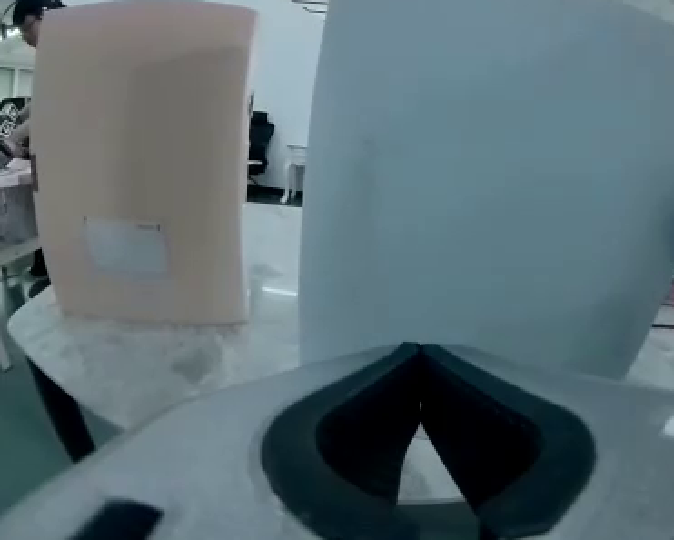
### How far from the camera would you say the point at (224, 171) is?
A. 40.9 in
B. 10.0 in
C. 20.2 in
B

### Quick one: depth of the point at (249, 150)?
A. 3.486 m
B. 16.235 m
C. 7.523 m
A

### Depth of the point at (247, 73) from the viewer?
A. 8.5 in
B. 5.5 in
A

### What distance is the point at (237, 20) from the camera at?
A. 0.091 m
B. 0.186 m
B

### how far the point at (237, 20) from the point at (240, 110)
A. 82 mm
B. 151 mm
A

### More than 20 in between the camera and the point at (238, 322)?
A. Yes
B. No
B

